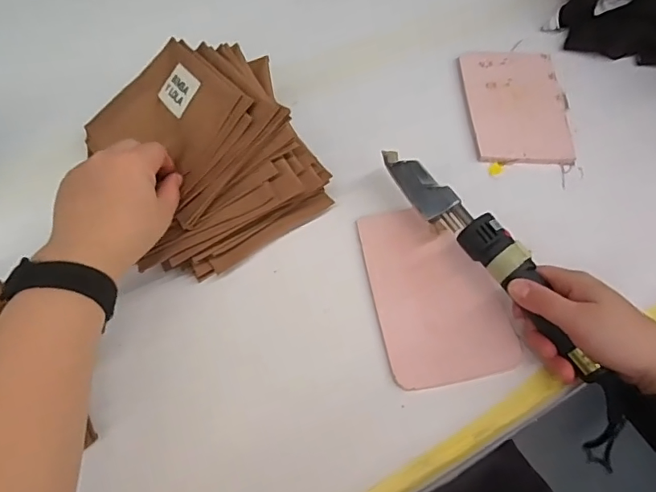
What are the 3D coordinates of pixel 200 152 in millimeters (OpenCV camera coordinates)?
(-117, -86, 448)

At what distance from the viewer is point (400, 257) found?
18.08 inches

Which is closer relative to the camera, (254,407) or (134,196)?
(134,196)

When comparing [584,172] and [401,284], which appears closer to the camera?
[401,284]

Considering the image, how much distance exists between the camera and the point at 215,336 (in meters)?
0.47

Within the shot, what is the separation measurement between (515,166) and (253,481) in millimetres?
416

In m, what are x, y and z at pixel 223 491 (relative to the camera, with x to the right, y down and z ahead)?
(-0.091, 0.213, 0.422)

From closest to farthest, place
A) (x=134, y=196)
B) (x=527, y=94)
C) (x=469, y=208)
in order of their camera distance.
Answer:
(x=134, y=196), (x=469, y=208), (x=527, y=94)

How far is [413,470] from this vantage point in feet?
1.23

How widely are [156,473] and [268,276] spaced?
19.9cm

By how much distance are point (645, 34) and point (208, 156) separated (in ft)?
1.81

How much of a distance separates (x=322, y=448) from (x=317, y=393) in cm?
4.6

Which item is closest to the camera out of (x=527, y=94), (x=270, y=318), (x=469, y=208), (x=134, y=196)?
(x=134, y=196)

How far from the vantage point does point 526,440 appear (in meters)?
0.70

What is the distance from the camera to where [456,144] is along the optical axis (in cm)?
55.1

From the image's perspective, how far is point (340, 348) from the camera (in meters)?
0.45

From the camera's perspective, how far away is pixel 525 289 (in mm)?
397

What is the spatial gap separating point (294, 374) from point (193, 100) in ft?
0.91

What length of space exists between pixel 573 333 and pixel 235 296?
29.9 cm

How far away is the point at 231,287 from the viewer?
0.48 m

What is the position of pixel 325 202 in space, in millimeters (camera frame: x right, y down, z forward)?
(-3, -44, 496)

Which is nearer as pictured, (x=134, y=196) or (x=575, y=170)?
(x=134, y=196)

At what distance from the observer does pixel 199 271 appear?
17.75 inches
